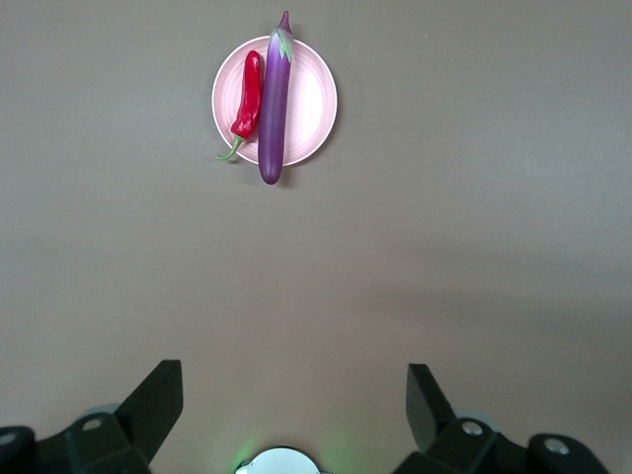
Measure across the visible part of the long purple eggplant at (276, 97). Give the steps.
True size ~ 3.5 cm
Endpoints: (263, 96), (287, 98)
Size in the image = sqrt((287 - 263)**2 + (98 - 96)**2) = 24 px
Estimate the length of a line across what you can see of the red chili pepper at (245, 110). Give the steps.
True size ~ 15.3 cm
Endpoints: (232, 155), (260, 60)
Size in the image = sqrt((260 - 232)**2 + (155 - 60)**2) = 99 px
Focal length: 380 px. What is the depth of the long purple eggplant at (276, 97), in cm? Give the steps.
Distance from the camera = focal length * true size / size in the image = 380 * 3.5 / 24 = 55.4 cm
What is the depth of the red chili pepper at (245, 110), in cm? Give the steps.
Distance from the camera = focal length * true size / size in the image = 380 * 15.3 / 99 = 58.7 cm
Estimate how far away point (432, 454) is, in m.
0.09
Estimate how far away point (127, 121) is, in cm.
64.2
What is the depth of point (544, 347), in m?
0.67
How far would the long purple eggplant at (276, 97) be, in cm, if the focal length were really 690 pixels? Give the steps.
Distance from the camera = focal length * true size / size in the image = 690 * 3.5 / 24 = 100.6 cm
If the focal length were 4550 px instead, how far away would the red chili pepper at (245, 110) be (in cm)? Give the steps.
Distance from the camera = focal length * true size / size in the image = 4550 * 15.3 / 99 = 703.2 cm
